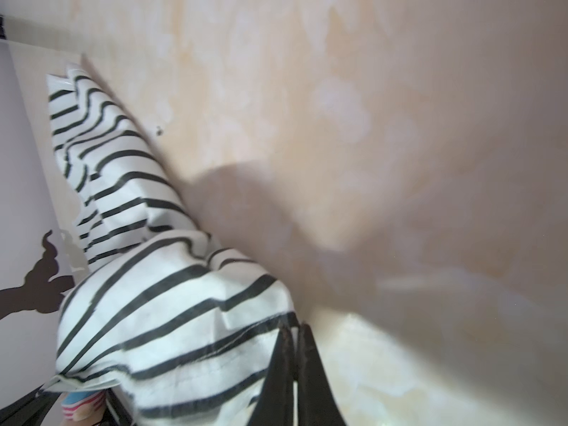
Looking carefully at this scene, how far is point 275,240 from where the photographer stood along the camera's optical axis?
0.120 m

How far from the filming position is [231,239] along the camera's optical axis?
0.143 meters

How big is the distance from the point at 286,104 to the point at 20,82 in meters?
0.690

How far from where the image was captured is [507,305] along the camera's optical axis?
65 mm

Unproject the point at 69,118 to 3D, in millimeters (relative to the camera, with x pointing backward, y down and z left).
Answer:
(-245, -88, 212)

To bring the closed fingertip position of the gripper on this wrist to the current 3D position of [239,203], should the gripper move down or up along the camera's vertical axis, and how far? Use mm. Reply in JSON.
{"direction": "up", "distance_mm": 52}

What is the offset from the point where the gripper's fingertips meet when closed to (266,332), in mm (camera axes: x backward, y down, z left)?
(-13, 3, 11)

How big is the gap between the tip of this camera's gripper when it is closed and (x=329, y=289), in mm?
24

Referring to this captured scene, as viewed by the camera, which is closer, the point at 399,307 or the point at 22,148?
the point at 399,307

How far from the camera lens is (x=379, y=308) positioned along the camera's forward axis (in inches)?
3.60

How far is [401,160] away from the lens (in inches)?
2.94

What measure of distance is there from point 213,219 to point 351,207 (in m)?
0.093

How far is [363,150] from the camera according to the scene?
0.269ft

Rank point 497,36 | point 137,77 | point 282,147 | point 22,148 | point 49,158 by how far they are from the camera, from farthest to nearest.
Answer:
1. point 22,148
2. point 49,158
3. point 137,77
4. point 282,147
5. point 497,36

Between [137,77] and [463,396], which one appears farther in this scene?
[137,77]

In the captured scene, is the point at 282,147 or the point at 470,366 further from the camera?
the point at 282,147

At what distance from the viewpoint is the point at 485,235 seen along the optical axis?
0.065 m

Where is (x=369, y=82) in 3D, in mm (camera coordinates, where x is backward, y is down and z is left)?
(-76, -40, -28)

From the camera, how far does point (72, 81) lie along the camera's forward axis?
231 millimetres

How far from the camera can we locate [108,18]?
186 millimetres

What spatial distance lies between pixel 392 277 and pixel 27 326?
784 mm

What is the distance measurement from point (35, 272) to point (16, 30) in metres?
0.449

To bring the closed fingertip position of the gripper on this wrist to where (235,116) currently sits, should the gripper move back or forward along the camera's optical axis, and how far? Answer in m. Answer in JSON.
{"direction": "forward", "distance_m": 0.023}

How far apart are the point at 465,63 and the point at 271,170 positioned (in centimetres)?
7.7

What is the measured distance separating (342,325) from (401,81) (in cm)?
9.1

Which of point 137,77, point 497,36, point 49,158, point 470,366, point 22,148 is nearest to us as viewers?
point 497,36

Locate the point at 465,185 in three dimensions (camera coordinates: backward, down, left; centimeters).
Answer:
(-6.5, -0.7, -5.2)
